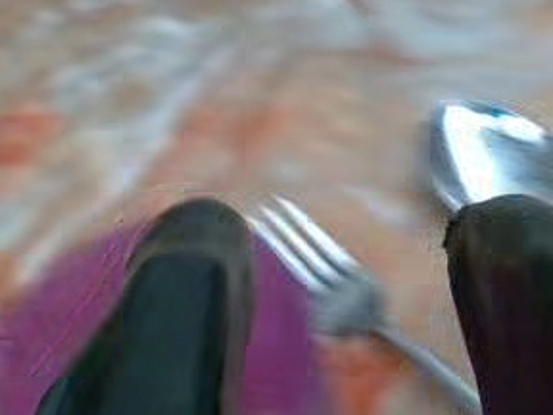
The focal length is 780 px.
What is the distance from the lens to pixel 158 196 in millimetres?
304

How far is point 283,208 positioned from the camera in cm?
27.8

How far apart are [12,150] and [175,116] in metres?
0.083

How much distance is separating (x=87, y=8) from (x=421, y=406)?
0.306 m

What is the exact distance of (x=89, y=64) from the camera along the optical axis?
1.264 feet

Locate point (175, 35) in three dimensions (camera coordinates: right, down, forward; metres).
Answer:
(-0.049, -0.084, 0.378)

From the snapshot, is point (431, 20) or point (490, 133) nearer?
point (490, 133)

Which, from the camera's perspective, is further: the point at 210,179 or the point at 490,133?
the point at 210,179

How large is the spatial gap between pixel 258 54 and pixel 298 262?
126 millimetres

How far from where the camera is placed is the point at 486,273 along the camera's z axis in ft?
0.293

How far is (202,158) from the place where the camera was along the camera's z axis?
12.26 inches

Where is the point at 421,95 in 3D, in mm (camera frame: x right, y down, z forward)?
(55, -42, 297)

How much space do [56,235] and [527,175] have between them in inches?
7.11

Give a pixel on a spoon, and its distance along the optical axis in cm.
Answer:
[505,156], 23.4 cm

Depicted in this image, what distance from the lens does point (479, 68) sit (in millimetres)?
297

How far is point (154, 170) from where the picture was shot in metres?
0.316

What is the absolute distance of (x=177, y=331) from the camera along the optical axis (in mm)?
68

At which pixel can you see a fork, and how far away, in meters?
(340, 291), 0.243 meters
